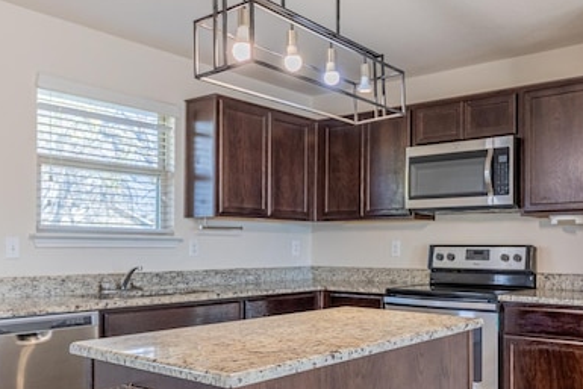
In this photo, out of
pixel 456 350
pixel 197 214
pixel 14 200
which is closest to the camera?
pixel 456 350

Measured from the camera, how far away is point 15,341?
264 cm

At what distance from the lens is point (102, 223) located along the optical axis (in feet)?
12.0

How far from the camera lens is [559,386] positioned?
296cm

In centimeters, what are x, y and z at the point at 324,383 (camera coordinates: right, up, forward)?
(9, -51, 156)

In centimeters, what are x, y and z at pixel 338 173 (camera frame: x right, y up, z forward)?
(36, 15, 444)

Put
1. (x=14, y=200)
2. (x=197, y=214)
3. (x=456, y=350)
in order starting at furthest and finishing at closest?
(x=197, y=214)
(x=14, y=200)
(x=456, y=350)

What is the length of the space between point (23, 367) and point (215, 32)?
1.73 metres

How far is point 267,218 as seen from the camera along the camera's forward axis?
4.21m

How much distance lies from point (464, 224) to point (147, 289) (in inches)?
84.8

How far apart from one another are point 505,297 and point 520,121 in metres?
1.05

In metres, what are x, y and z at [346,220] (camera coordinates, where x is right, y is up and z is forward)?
(0.41, -0.19, 4.39)

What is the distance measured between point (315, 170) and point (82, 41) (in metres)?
1.77

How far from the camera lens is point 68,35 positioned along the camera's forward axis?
360 cm

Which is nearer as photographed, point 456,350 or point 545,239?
point 456,350

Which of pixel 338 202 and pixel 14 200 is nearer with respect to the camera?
pixel 14 200

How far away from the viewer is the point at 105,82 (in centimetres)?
375

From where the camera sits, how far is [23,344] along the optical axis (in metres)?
2.66

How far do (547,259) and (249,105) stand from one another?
7.26 ft

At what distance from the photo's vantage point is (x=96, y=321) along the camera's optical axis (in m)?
2.88

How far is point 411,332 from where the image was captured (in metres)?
1.83

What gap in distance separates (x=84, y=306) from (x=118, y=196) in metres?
1.05

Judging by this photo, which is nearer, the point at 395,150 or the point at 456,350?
the point at 456,350
